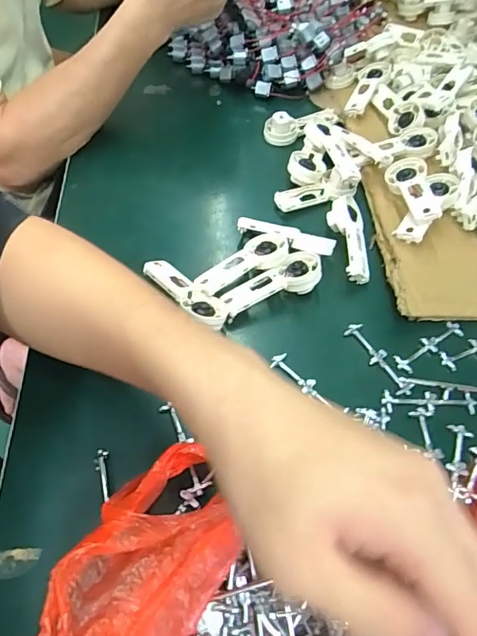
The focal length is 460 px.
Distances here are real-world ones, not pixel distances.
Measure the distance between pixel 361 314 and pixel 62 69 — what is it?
0.387 metres

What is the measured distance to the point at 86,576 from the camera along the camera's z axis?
0.231 m

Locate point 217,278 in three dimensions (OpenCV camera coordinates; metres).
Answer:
(-0.018, -0.034, 0.390)

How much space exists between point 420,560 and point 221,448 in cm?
8.0

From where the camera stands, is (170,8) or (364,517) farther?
(170,8)

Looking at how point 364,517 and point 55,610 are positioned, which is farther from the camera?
point 55,610

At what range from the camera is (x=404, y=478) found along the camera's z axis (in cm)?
16.8

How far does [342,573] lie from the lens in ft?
0.527

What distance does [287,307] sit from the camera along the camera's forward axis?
40.6 centimetres

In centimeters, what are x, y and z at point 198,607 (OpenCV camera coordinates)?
(-2.0, 14.7, 23.3)

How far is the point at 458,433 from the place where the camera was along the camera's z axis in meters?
0.345

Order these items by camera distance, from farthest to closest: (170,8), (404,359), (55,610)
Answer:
(170,8), (404,359), (55,610)

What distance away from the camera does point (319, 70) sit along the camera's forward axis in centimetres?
58.6

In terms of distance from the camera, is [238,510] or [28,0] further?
[28,0]

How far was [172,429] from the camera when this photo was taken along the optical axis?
340 millimetres

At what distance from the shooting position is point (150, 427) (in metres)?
0.339

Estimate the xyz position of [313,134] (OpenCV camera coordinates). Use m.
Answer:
(0.080, -0.196, 0.487)

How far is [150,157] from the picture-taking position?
0.594m

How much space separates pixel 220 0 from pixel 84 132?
0.679 feet

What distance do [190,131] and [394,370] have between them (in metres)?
0.413

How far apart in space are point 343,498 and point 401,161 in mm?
407

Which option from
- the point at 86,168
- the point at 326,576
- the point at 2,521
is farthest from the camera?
the point at 86,168
